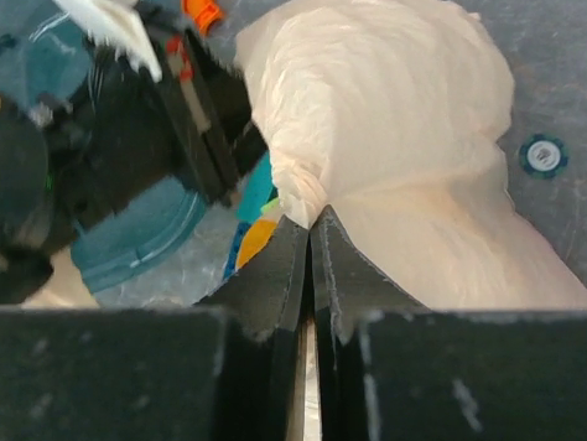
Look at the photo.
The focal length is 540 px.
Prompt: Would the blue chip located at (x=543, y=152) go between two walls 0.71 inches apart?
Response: No

